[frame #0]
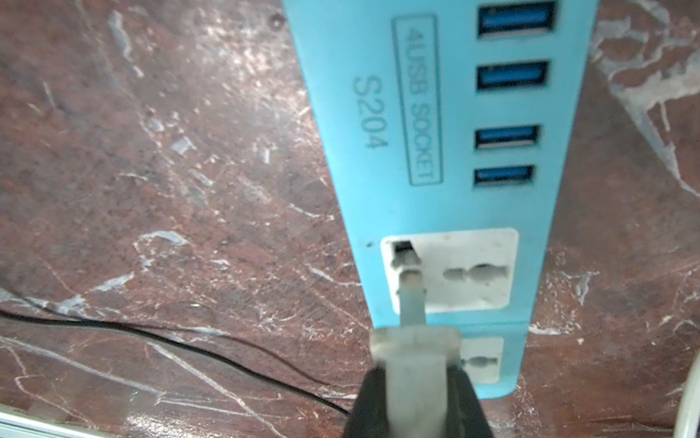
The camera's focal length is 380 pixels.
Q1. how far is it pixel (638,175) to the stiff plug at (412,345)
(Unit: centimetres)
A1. 9.1 cm

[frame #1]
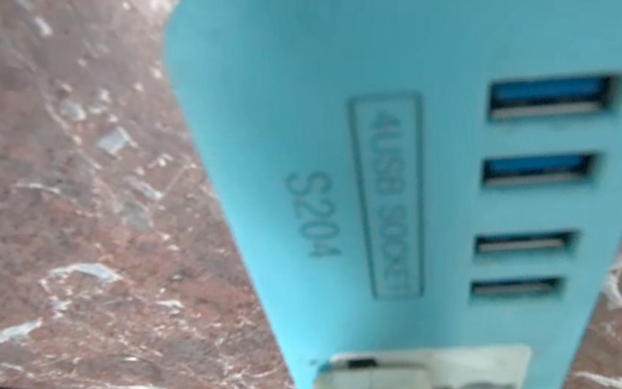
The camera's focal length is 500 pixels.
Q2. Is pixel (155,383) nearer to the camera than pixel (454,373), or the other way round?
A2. pixel (454,373)

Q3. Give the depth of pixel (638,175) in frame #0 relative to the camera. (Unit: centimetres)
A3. 10.7 cm

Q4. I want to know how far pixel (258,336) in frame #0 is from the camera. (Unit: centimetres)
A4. 19.9 cm

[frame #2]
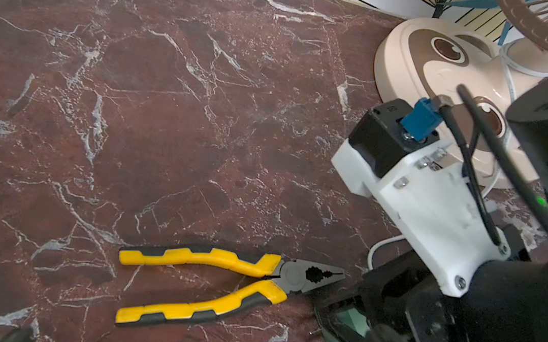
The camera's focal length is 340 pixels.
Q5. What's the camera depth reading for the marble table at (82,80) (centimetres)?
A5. 29.0 cm

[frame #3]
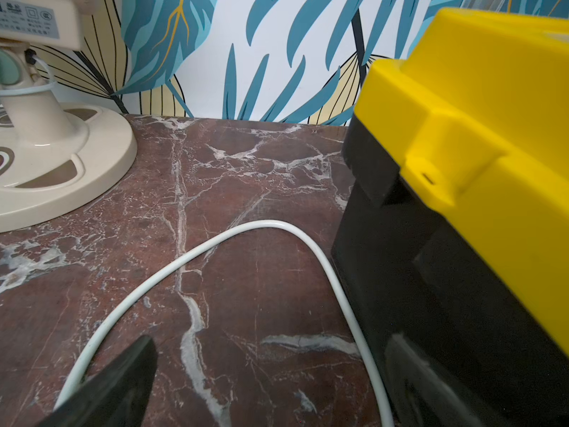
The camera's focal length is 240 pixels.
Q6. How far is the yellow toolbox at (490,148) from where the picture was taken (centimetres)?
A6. 8.2 cm

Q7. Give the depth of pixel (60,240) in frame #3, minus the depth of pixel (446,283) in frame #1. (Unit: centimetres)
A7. 14.3 cm

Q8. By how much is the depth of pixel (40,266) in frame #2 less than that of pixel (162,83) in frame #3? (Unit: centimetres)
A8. 15.9 cm

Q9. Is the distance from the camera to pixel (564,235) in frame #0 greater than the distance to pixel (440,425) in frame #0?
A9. yes

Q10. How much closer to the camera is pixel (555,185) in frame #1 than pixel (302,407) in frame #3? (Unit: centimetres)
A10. 10.4 cm

